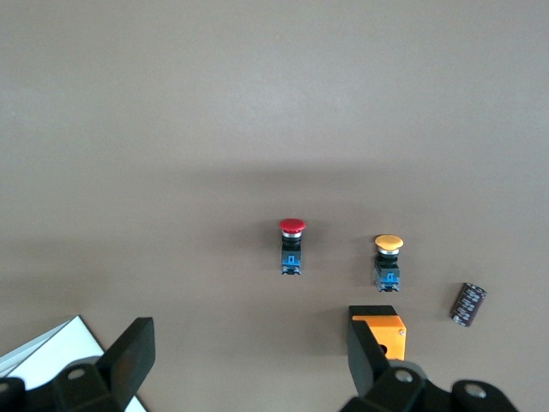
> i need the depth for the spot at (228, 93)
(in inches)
I'd estimate 18.3 inches.
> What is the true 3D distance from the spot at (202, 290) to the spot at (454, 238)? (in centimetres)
The distance is about 40.2 centimetres.
